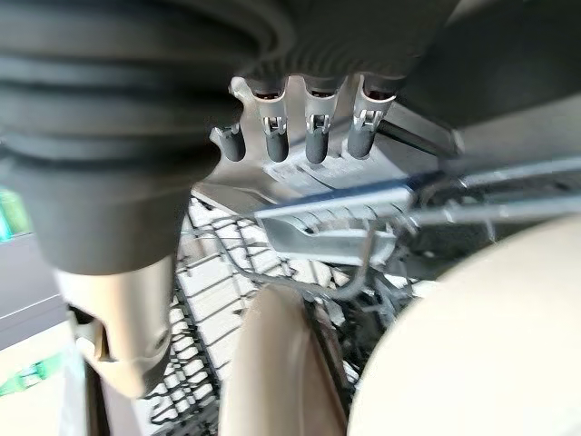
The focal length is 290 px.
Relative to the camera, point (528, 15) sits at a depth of 10.3 centimeters.
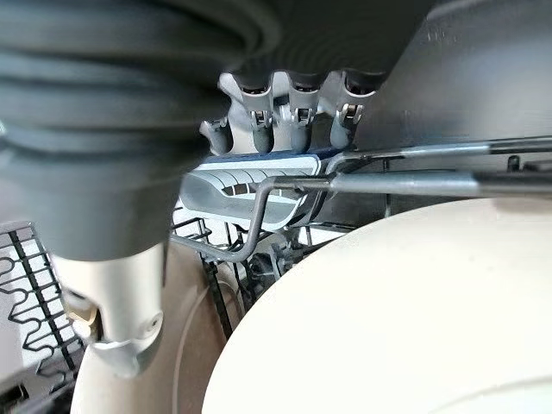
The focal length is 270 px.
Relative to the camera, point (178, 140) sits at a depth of 5.9 centimeters.
